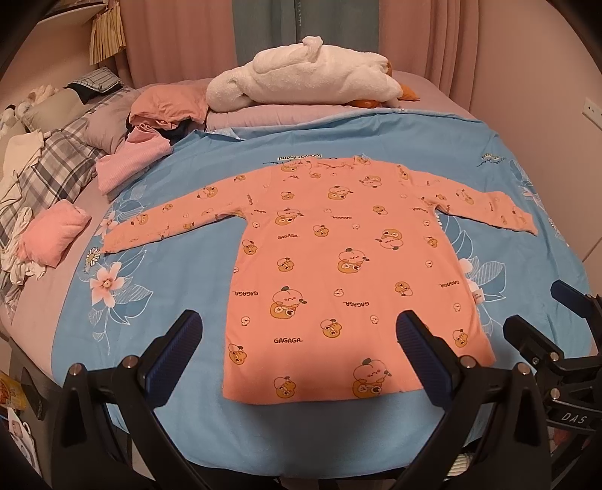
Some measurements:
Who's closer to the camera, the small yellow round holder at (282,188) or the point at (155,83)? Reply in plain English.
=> I can't answer that: there isn't a small yellow round holder in the photo.
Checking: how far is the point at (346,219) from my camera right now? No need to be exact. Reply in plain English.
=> I'd say 0.38 meters.
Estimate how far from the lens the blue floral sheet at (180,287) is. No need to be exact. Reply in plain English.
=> Looks like 0.31 meters.
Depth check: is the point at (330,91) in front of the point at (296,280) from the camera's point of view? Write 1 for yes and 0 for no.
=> 0
